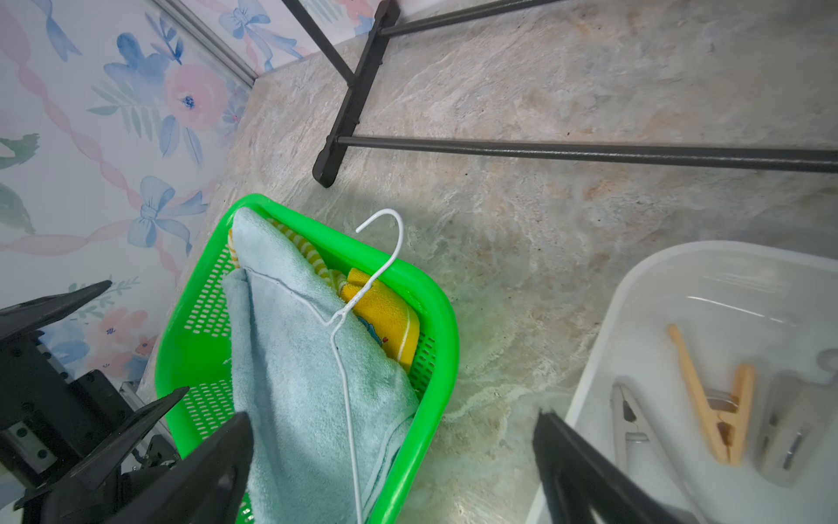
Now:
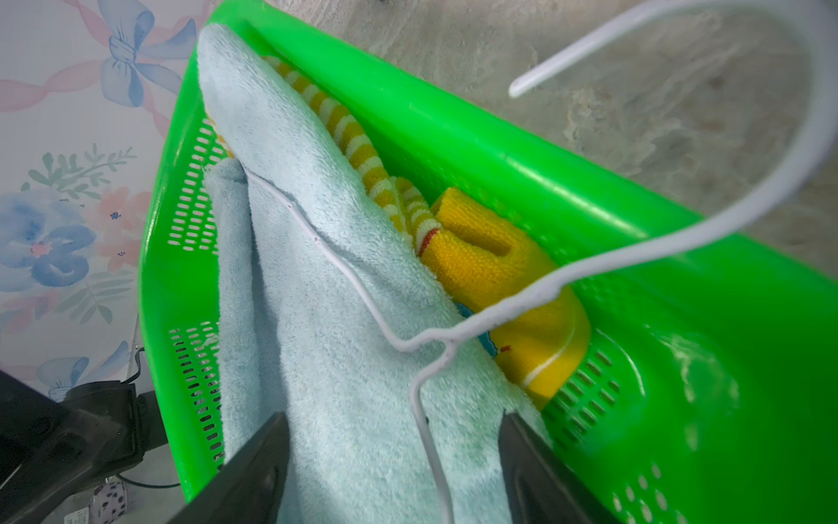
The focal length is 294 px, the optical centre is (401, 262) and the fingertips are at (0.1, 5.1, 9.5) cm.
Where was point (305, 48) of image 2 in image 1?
[285, 215]
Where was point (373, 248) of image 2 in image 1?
[317, 292]
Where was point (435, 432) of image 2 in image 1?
[348, 375]
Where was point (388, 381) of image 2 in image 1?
[325, 351]
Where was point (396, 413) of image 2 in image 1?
[329, 368]
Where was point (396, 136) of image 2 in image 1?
[329, 249]
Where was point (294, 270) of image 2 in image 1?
[278, 316]
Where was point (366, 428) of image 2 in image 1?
[315, 380]
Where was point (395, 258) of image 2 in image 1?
[326, 295]
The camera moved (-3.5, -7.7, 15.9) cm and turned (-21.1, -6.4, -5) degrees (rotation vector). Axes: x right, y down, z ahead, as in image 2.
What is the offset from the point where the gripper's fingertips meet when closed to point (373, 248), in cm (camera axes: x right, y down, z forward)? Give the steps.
Same point in image 1: (317, 292)
Lens distortion: small
Corrected for the turn = (317, 292) rotated by (21.1, 6.4, 5) degrees = (352, 176)
Disparity in y = 176 - 248 = -72 px
Pixels from centre = 176 - 262 = -86 px
Depth = (focal length * move down - pixels from centre * move ahead) / disparity = (294 * (-7.7) - (-86) * 15.9) / (-72) = (-2263.8 - (-1367.4)) / (-72) = -896.4 / (-72) = 12.4 cm
Right of the camera = (x - centre x) * depth / focal length = (373 - 401) * 12.4 / 294 = -1.2 cm
Down from the camera = (y - centre y) * depth / focal length = (248 - 262) * 12.4 / 294 = -0.6 cm
From the fingertips = (right, down, depth) - fingertips = (-1.2, -0.6, 12.4) - (0.1, 5.1, 9.5) = (-1.3, -5.7, 2.9) cm
Between the fingers? no
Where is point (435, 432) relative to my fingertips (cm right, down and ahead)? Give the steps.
Same point in image 1: (348, 375)
Lens distortion: small
Corrected for the turn = (348, 375) rotated by (21.1, 6.4, 5) degrees = (380, 258)
Disparity in y = 258 - 432 = -174 px
Pixels from centre = 258 - 262 = -4 px
Depth = (focal length * move down - pixels from centre * move ahead) / disparity = (294 * (-7.7) - (-4) * 15.9) / (-174) = (-2263.8 - (-63.6)) / (-174) = -2200.2 / (-174) = 12.6 cm
Right of the camera ≈ 1.5 cm
Down from the camera ≈ 6.8 cm
From the fingertips = (right, down, depth) - fingertips = (1.5, 6.8, 12.6) - (0.1, 5.1, 9.5) = (1.4, 1.7, 3.1) cm
Between the fingers? no
